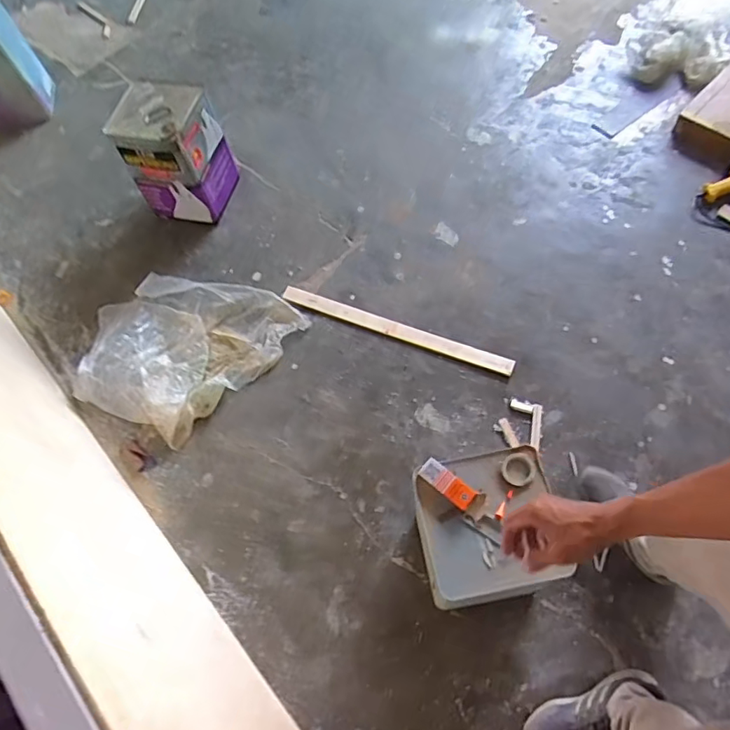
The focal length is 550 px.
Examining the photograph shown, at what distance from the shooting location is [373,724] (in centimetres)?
110.9

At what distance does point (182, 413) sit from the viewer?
1398 millimetres

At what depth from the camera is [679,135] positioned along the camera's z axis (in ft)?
4.780

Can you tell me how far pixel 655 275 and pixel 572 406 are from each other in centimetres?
43.4

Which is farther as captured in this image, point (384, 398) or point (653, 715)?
point (384, 398)

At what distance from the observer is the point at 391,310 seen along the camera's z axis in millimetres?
1511

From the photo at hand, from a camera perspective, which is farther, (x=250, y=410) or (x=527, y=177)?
(x=527, y=177)

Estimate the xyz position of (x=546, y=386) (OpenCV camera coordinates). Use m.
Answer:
(0.458, 0.054, 1.373)

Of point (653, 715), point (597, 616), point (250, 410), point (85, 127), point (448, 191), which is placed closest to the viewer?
point (653, 715)

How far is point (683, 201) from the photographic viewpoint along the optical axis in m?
1.480

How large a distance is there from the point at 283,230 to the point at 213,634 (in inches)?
43.53

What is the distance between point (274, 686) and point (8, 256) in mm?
1482

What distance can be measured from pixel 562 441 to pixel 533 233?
2.002 feet

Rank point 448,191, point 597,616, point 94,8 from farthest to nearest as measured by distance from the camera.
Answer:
1. point 94,8
2. point 448,191
3. point 597,616

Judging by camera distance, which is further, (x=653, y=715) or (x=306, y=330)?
(x=306, y=330)

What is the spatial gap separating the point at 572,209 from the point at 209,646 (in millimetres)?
1430

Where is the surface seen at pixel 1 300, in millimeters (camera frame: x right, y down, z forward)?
(-1075, -190, 1614)

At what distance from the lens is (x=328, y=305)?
1529 mm

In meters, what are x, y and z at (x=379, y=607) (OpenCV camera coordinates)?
(0.032, 0.536, 1.204)

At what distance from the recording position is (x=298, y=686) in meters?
1.148

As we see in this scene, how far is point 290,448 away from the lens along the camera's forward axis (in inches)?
54.19

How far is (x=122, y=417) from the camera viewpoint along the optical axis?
56.97 inches

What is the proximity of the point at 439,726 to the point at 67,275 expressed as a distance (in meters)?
1.560
